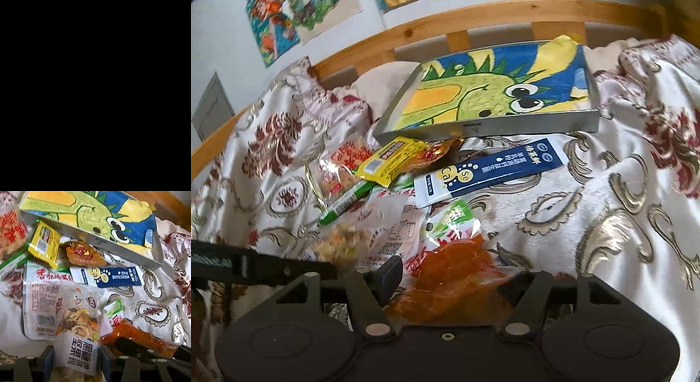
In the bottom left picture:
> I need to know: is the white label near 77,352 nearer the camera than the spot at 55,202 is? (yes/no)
yes
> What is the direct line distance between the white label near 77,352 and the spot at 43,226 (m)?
~0.237 m
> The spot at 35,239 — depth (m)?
The depth is 0.236 m.
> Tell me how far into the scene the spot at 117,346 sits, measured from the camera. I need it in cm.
19.9 cm or so.
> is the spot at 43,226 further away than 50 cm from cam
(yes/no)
no
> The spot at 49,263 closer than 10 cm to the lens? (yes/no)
no
